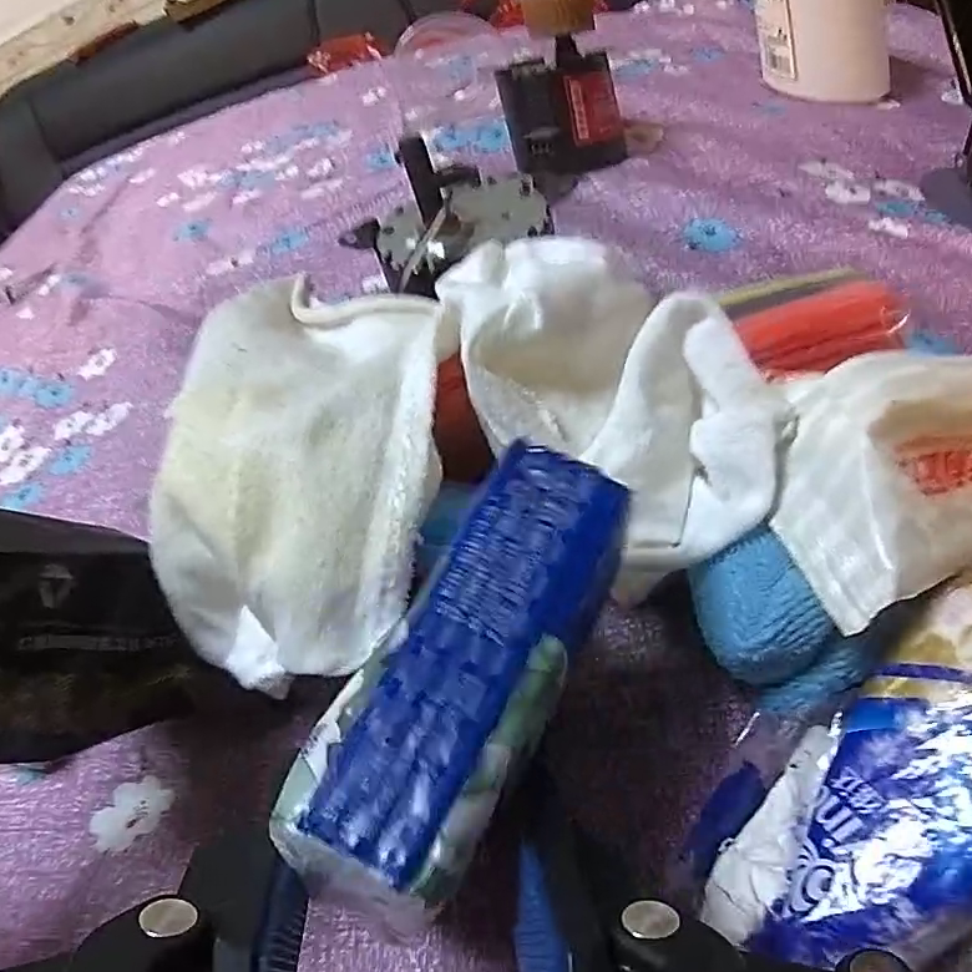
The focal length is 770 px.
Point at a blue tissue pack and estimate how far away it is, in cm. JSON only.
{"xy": [470, 672], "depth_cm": 9.9}
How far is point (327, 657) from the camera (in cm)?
13.3
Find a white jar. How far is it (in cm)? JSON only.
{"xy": [815, 11], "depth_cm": 29.7}
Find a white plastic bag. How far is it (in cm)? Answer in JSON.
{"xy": [971, 472], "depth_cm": 12.8}
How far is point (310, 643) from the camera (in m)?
0.133
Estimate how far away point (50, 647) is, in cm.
14.2
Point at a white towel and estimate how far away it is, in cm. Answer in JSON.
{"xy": [310, 457], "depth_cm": 13.9}
